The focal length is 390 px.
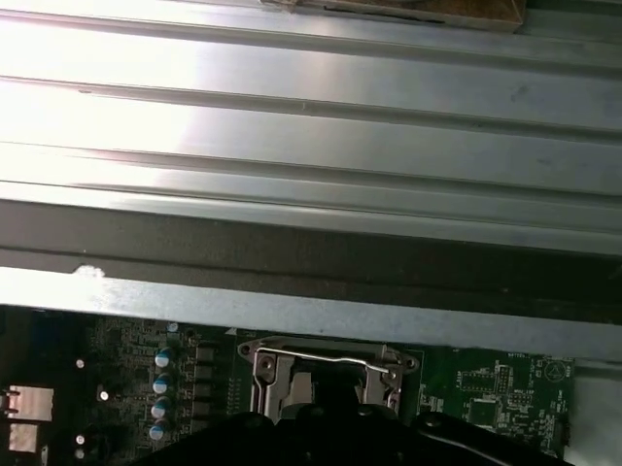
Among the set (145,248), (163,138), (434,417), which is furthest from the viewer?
(163,138)

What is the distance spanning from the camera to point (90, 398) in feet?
0.722

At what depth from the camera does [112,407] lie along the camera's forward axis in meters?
0.221

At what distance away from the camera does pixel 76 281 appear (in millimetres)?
68

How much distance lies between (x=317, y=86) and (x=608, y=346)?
8.30 inches

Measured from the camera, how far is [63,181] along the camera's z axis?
9.29 inches

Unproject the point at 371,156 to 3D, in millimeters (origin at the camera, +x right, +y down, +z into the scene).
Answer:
(38, -51, 241)

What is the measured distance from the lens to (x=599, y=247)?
0.798 ft

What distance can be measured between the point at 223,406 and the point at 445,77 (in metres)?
0.241

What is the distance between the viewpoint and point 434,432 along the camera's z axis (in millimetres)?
104

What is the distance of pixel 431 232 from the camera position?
23.9 centimetres

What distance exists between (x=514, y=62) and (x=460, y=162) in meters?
0.072

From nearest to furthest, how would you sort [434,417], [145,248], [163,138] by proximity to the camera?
[145,248]
[434,417]
[163,138]

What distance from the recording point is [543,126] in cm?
24.1

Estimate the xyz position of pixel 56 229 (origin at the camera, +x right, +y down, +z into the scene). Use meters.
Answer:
(-0.044, -0.001, 0.066)

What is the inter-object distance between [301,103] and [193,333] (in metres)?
0.154

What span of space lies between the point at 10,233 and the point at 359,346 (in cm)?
18.2

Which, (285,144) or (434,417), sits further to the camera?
(285,144)

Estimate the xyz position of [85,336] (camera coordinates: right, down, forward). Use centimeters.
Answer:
(-13.0, 5.7, 22.0)

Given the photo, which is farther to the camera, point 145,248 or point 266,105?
point 266,105

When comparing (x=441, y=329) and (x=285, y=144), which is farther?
(x=285, y=144)

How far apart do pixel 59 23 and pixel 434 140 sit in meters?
0.239

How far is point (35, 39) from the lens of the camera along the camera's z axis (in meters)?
0.228
